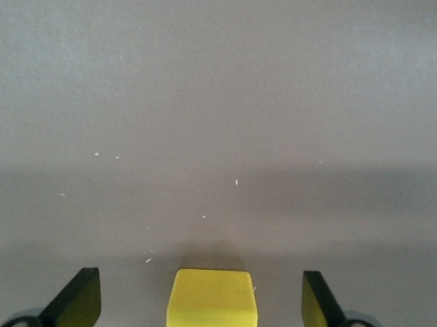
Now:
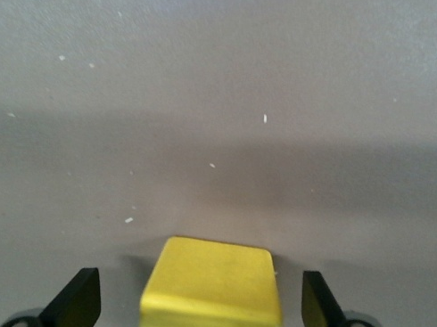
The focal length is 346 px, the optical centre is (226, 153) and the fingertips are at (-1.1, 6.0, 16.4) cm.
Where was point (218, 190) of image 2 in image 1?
[209, 232]
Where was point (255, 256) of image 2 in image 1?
[239, 276]
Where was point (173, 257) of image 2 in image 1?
[183, 282]
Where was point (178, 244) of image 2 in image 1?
[185, 273]
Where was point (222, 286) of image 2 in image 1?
[218, 299]
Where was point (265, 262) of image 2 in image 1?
[246, 280]
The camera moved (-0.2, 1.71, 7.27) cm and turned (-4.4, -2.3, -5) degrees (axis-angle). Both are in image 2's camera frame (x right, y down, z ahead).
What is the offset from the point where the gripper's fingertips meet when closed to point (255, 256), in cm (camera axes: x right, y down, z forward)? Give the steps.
Match in image 1: (239, 276)
Lens distortion: small
Without the rotation = (239, 276) rotated by (4.4, 2.3, 5) degrees = (243, 248)
Disparity in x = 243 - 255 = -12 px
Pixels from centre = 243 - 226 = 17 px
Depth = (focal length * move right - pixels from centre * move ahead) / disparity = (346 * (-0.2) - 17 * 7.27) / (-12) = (-69.2 - 123.59) / (-12) = -192.79 / (-12) = 16.1 cm
Right of the camera = (x - centre x) * depth / focal length = (255 - 226) * 16.1 / 346 = 1.3 cm
Down from the camera = (y - centre y) * depth / focal length = (256 - 153) * 16.1 / 346 = 4.8 cm
From the fingertips = (right, down, depth) - fingertips = (1.3, 4.8, 16.1) - (-1.1, 6.0, 16.4) = (2.4, -1.2, -0.3) cm
Between the fingers? maybe
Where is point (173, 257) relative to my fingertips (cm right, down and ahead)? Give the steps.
Match in image 1: (183, 282)
Lens distortion: small
Without the rotation = (183, 282) rotated by (4.4, 2.3, 5) degrees = (188, 249)
Disparity in x = 188 - 173 = 15 px
Pixels from centre = 188 - 226 = -38 px
Depth = (focal length * move right - pixels from centre * move ahead) / disparity = (346 * (-0.2) - (-38) * 7.27) / 15 = (-69.2 - (-276.26)) / 15 = 207.06 / 15 = 13.8 cm
Right of the camera = (x - centre x) * depth / focal length = (173 - 226) * 13.8 / 346 = -2.1 cm
Down from the camera = (y - centre y) * depth / focal length = (257 - 153) * 13.8 / 346 = 4.1 cm
From the fingertips = (right, down, depth) - fingertips = (-2.1, 4.1, 13.8) - (-1.1, 6.0, 16.4) = (-1.0, -1.9, -2.6) cm
Between the fingers? no
